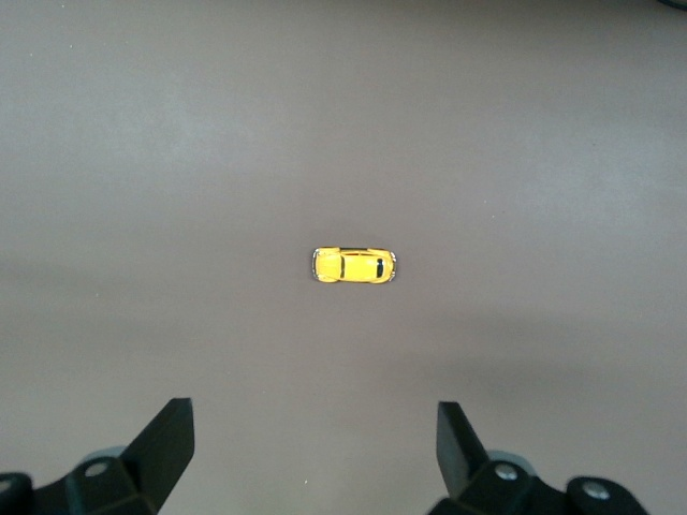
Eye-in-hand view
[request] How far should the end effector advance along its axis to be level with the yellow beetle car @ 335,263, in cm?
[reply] ~39.1 centimetres.
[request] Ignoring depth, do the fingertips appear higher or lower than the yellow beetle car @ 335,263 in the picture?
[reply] Lower.
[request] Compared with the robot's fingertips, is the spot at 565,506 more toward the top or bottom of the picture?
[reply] Bottom.
